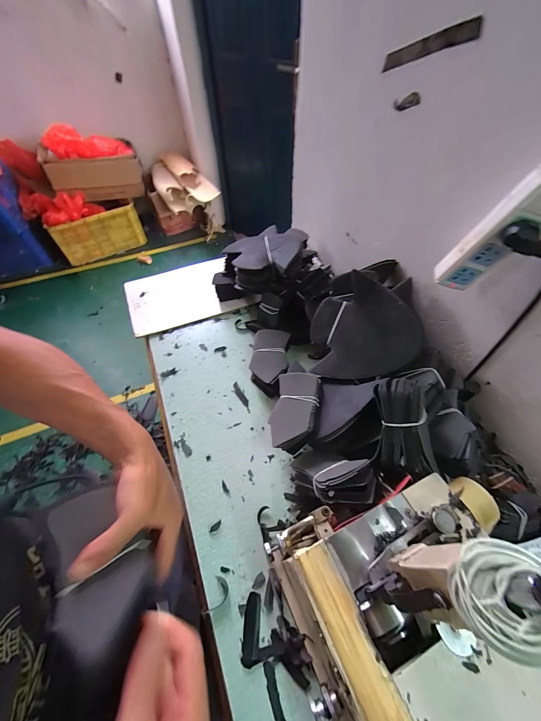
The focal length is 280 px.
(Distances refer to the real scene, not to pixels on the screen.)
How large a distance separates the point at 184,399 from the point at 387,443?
394 millimetres

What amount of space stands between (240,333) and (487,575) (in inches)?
23.26

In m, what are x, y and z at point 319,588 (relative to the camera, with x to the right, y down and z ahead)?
(0.053, 0.247, 0.305)

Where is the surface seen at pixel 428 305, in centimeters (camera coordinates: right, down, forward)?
(30.8, -10.7, 54.7)

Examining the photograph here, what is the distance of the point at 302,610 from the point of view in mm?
384

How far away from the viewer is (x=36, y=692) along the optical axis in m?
0.251

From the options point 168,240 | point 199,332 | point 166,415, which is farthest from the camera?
point 168,240

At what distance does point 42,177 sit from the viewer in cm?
159.2

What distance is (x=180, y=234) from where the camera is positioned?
2064 mm

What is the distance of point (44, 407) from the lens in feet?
1.024

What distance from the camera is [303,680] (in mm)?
352

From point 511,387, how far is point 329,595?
410 millimetres

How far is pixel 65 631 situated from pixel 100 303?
1.828 m

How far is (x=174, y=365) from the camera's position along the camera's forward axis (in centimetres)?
62.8

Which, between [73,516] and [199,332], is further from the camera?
[199,332]

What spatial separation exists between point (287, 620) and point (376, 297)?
51.3 cm

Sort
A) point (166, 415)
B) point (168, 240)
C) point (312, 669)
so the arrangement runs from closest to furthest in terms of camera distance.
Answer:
1. point (312, 669)
2. point (166, 415)
3. point (168, 240)

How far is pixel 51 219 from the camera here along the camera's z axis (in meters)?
1.619

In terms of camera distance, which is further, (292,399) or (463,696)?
(292,399)

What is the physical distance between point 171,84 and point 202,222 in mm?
722

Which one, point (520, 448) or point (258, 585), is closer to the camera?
point (258, 585)

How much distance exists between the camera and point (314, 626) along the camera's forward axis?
373 millimetres

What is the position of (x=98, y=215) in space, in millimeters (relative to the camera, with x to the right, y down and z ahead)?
(-1079, -909, 1762)
